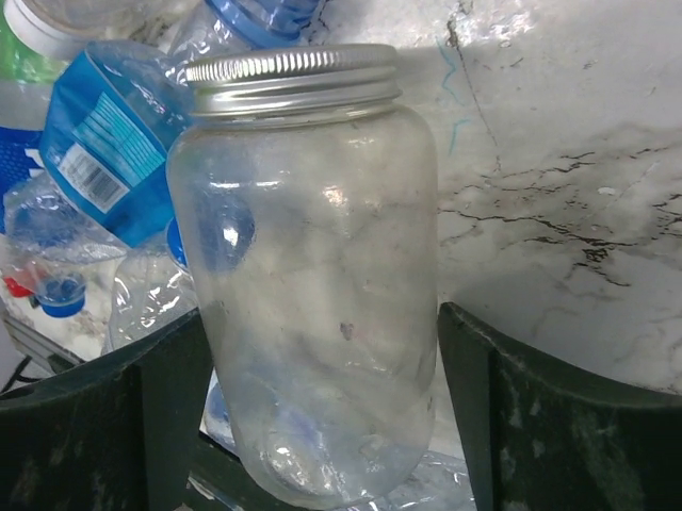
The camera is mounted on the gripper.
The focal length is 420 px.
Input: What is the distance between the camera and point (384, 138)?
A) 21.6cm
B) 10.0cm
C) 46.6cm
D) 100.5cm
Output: B
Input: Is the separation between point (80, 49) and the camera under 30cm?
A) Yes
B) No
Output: A
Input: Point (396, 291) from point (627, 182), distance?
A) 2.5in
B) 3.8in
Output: A
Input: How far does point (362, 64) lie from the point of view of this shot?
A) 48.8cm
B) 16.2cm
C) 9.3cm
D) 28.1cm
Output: C
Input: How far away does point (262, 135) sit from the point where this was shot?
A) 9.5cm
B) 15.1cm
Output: A
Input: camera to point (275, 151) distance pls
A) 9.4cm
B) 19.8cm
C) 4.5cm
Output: A
